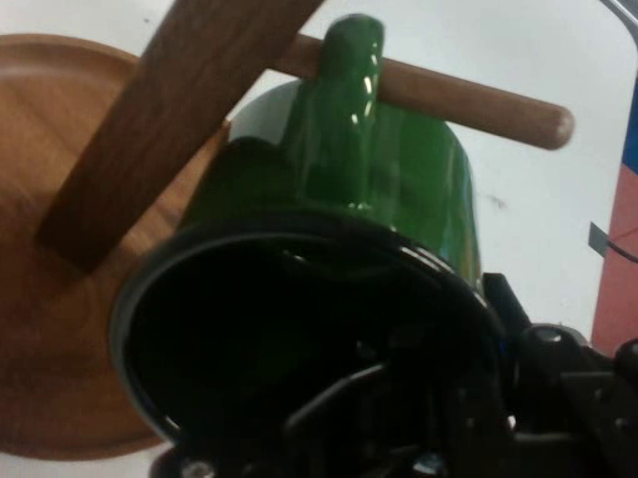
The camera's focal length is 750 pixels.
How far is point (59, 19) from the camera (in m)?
0.300
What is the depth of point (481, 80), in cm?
43.3
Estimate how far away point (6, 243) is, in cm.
24.2
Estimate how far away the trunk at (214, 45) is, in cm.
14.9
